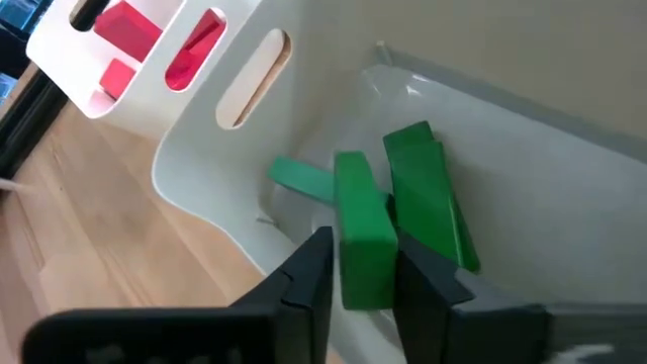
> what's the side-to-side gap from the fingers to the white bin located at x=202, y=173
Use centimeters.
About 7.6 cm to the left.
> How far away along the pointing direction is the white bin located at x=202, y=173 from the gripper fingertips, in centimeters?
Approximately 6.3 cm.
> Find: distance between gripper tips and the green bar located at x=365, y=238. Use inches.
roughly 1.0 in
